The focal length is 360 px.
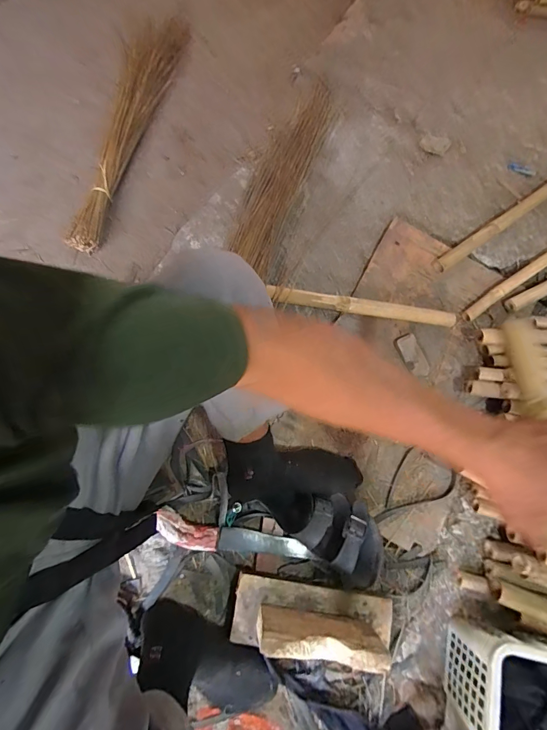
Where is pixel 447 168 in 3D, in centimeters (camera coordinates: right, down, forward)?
(46.7, -53.0, 91.4)

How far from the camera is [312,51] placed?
1027 mm

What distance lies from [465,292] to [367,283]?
23.4cm

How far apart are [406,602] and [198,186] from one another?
3.276ft

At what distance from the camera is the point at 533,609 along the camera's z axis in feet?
2.038

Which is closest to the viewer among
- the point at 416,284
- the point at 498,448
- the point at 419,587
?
the point at 498,448

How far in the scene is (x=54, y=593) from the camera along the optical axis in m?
0.414

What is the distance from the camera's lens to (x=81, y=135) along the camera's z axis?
2.969 feet

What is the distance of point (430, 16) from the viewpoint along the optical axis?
1.012 metres

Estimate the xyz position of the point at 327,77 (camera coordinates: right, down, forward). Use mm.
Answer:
(154, -822, 957)

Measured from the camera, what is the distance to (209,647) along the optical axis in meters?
0.618

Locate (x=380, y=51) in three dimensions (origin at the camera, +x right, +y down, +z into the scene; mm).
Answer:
(312, -917, 971)

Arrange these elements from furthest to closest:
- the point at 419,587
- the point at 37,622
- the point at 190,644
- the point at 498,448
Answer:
1. the point at 419,587
2. the point at 190,644
3. the point at 37,622
4. the point at 498,448

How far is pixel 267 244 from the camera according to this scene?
787mm

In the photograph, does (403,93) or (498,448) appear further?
(403,93)

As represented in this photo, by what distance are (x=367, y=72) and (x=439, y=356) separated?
0.833 meters

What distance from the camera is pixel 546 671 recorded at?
1.868ft

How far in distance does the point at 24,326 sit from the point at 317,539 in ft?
1.850

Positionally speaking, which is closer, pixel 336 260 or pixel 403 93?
pixel 336 260

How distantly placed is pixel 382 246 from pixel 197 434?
0.598m

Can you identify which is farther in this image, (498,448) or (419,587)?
(419,587)

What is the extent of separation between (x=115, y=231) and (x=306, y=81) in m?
0.719

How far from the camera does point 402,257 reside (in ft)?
2.741
